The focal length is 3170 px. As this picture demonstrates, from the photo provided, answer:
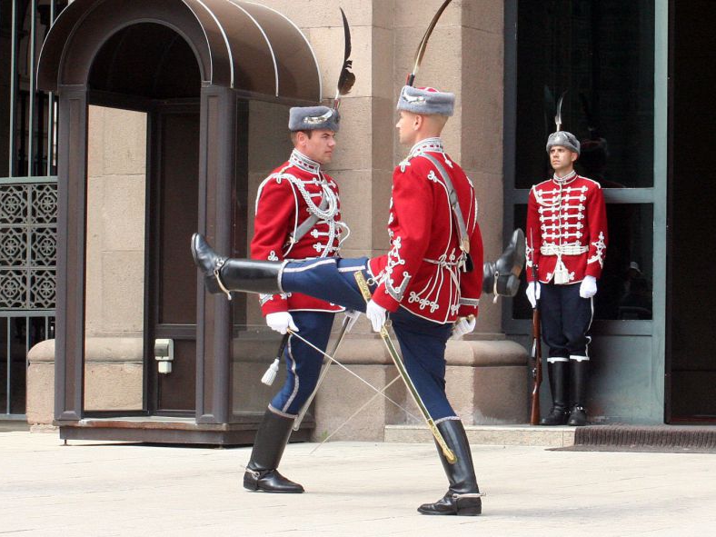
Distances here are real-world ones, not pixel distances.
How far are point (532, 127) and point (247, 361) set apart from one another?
367 centimetres

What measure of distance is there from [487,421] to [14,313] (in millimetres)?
4207

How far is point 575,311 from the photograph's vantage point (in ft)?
71.3

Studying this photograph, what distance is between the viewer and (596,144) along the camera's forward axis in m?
22.5

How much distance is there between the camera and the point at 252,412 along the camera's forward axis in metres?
20.4

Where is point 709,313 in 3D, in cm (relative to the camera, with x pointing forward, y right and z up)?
(2995, 332, -42)

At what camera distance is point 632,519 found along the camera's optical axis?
13304 millimetres

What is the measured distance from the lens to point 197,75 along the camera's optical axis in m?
22.4

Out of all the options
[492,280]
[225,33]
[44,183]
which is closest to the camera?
[492,280]

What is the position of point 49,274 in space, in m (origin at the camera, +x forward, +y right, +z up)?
(23.89, -2.33, -0.05)

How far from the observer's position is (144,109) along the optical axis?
2241cm

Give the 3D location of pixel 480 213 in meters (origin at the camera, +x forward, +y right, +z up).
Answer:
(22.14, 0.85, 0.38)

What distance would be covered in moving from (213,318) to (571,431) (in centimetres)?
250

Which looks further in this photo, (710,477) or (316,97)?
(316,97)

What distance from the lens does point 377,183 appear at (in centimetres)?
2173

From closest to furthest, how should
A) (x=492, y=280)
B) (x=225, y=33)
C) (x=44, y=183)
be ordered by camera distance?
(x=492, y=280)
(x=225, y=33)
(x=44, y=183)

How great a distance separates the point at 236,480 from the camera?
1663cm

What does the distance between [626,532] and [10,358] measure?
1169cm

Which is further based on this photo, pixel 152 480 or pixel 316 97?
pixel 316 97

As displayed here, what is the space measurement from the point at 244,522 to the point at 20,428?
11482 millimetres

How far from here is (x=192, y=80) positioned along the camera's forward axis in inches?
885

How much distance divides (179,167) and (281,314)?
7.25 meters
